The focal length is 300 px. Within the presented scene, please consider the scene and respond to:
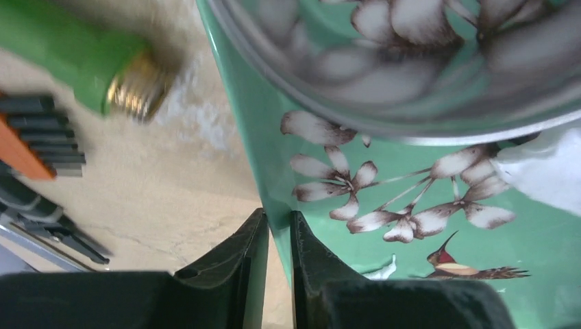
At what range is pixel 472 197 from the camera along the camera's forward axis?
0.125m

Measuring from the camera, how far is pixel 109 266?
0.942 ft

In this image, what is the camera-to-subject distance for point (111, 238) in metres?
0.230

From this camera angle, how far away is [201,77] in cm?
10.2

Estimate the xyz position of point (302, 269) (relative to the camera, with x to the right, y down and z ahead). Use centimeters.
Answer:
(0.2, 2.6, 7.5)

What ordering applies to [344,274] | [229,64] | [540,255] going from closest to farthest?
[344,274], [229,64], [540,255]

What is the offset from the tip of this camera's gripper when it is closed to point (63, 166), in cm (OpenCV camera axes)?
(-11.3, -2.5, 0.3)

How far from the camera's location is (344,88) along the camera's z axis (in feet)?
0.297

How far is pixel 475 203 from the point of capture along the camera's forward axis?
5.04 inches

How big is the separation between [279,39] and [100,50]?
52 millimetres

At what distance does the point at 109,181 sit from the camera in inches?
6.52

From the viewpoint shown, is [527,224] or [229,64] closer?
[229,64]

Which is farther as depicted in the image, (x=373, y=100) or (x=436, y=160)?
(x=436, y=160)

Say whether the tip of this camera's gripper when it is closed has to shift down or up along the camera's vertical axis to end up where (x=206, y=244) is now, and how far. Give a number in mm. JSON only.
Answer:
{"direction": "down", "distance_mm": 31}

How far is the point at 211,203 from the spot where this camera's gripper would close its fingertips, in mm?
44

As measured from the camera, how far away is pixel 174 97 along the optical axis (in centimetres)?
11.1

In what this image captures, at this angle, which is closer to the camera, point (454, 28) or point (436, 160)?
point (454, 28)

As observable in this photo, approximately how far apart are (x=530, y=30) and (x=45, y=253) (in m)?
0.355

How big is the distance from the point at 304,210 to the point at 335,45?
0.083 meters

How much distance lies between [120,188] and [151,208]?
0.023m

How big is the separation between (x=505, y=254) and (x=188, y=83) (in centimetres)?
17.4

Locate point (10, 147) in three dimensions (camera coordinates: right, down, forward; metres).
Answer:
(-0.133, -0.009, 0.136)

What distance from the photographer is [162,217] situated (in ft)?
0.622

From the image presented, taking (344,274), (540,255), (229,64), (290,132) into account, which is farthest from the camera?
(540,255)

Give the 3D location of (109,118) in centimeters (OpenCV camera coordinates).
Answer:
(-8.0, -2.1, 12.5)

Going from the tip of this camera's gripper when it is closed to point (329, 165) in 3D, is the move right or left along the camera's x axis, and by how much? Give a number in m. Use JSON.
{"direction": "right", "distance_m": 0.022}

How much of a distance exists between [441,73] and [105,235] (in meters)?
0.250
